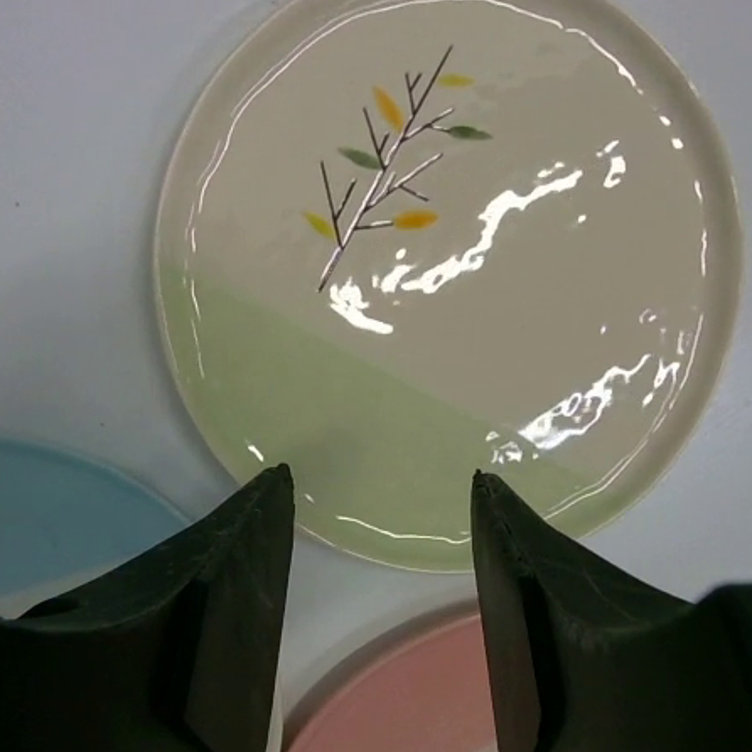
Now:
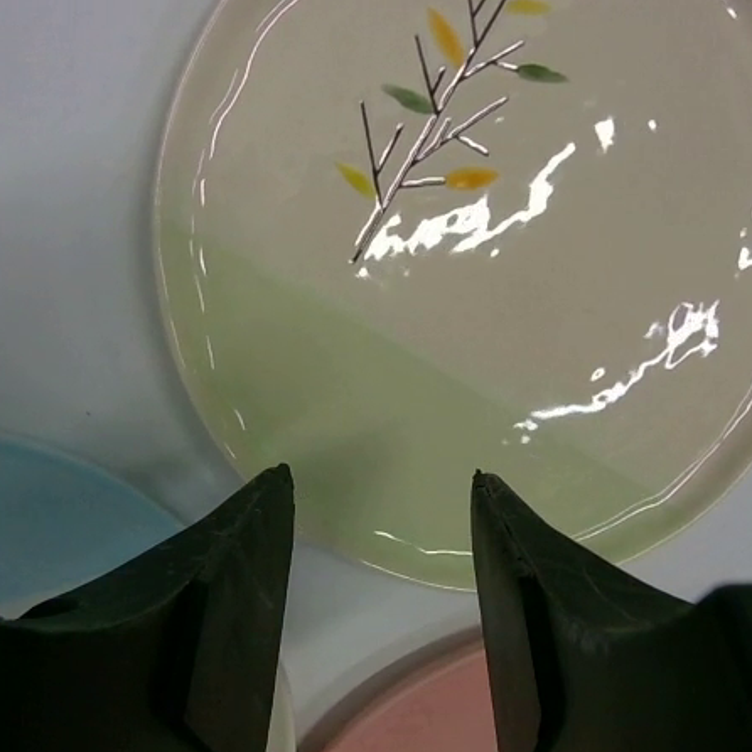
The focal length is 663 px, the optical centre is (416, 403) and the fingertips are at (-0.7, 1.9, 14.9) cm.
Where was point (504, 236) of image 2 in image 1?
[448, 269]
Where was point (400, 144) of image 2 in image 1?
[354, 194]
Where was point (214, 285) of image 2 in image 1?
[203, 312]
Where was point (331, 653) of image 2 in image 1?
[314, 632]
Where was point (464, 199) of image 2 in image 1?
[410, 238]
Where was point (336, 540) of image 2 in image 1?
[318, 529]
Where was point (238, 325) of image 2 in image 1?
[224, 344]
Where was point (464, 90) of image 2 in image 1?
[406, 148]
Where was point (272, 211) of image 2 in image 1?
[250, 252]
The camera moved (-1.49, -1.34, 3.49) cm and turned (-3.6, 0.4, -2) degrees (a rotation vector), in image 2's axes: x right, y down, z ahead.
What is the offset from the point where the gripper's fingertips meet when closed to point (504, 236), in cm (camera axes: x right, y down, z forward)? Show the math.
Same point in image 1: (448, 269)
Lens distortion: small
Corrected for the turn = (448, 269) rotated by (3.6, -0.4, 2) degrees = (449, 226)
Shift in x = 449 − 504 = -55 px
Pixels from centre = 449 − 416 = 33 px
Depth = (focal length × move right − pixels from centre × move ahead) ÷ shift = (663 × (-1.49) − 33 × 3.49) ÷ (-55) = (-987.87 − 115.17) ÷ (-55) = -1103.04 ÷ (-55) = 20.1 cm
Right of the camera = (x − centre x) × depth ÷ focal length = (504 − 416) × 20.1 ÷ 663 = 2.7 cm
Down from the camera = (y − centre y) × depth ÷ focal length = (236 − 403) × 20.1 ÷ 663 = -5.1 cm
From the fingertips = (right, down, depth) − fingertips = (2.7, -5.1, 20.1) − (-0.7, 1.9, 14.9) = (3.4, -7.0, 5.2) cm
Would the fingertips close on that exact spot? no
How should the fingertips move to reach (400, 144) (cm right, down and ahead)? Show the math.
Same point in image 1: (354, 194)
Lens distortion: small
Corrected for the turn = (354, 194) rotated by (3.6, -0.4, 2) degrees = (356, 145)
Shift in x = 356 − 400 = -44 px
Pixels from centre = 356 − 416 = -60 px
Depth = (focal length × move right − pixels from centre × move ahead) ÷ shift = (663 × (-1.49) − (-60) × 3.49) ÷ (-44) = (-987.87 − (-209.4)) ÷ (-44) = -778.47 ÷ (-44) = 17.7 cm
Right of the camera = (x − centre x) × depth ÷ focal length = (400 − 416) × 17.7 ÷ 663 = -0.4 cm
Down from the camera = (y − centre y) × depth ÷ focal length = (144 − 403) × 17.7 ÷ 663 = -6.9 cm
From the fingertips = (right, down, depth) − fingertips = (-0.4, -6.9, 17.7) − (-0.7, 1.9, 14.9) = (0.3, -8.8, 2.8) cm
Would the fingertips close on that exact spot? no
